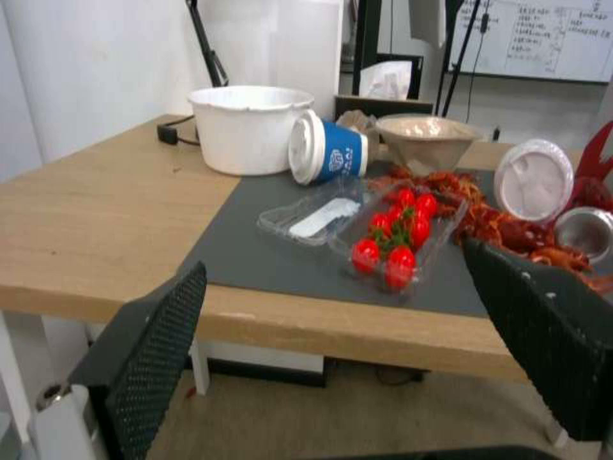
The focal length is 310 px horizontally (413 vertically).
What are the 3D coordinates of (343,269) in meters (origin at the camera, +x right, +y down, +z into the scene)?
(0.035, 0.024, 0.314)

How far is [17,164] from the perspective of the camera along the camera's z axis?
0.828 m

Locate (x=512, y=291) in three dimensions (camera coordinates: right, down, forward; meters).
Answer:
(0.058, 0.011, 0.089)

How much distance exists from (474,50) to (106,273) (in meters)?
2.692

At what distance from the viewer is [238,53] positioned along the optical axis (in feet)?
2.593

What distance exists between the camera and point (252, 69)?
31.52 inches

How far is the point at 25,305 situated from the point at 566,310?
14.67 inches

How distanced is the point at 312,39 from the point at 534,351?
0.739m

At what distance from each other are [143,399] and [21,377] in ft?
1.687

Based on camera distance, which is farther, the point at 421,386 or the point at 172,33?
the point at 421,386

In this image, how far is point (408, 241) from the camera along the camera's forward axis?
13.28 inches

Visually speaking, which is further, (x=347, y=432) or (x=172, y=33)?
(x=347, y=432)

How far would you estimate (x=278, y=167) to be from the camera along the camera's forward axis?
1.688 ft

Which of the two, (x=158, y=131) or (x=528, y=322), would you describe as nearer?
(x=528, y=322)

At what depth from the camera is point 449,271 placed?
1.063ft

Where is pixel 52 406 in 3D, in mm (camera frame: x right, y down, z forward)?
(-53, 26, 63)

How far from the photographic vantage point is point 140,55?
81.2 cm

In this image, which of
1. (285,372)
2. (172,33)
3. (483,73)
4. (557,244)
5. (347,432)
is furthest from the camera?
(483,73)

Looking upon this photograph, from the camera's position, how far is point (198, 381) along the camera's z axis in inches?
42.35

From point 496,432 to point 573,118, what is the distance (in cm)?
265.1

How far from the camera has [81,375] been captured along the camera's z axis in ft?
0.235

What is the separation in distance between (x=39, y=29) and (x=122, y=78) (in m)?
0.225

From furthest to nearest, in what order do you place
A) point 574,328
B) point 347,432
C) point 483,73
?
point 483,73 → point 347,432 → point 574,328
